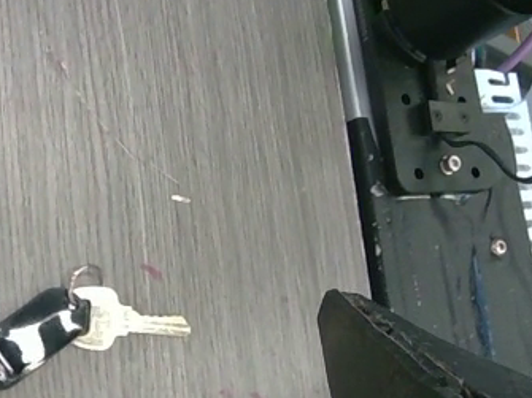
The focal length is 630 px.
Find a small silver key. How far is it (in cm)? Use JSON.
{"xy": [115, 319], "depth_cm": 25.4}
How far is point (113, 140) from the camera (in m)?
0.269
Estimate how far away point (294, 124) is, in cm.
30.7
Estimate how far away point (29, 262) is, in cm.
24.7
